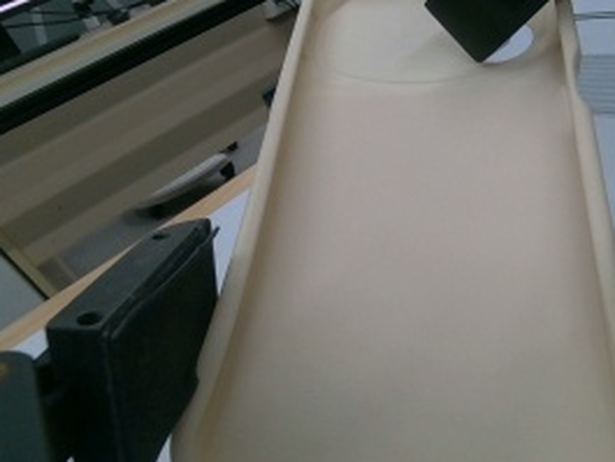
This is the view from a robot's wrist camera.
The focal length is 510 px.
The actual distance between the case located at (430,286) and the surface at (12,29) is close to 195.8 centimeters.
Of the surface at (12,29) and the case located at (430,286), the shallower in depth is the case located at (430,286).
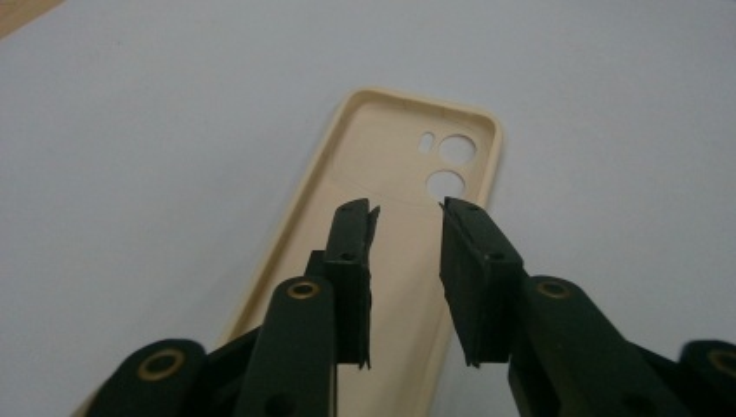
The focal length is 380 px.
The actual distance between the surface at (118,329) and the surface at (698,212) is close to 25.2 centimeters.
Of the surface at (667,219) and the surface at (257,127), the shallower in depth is the surface at (667,219).
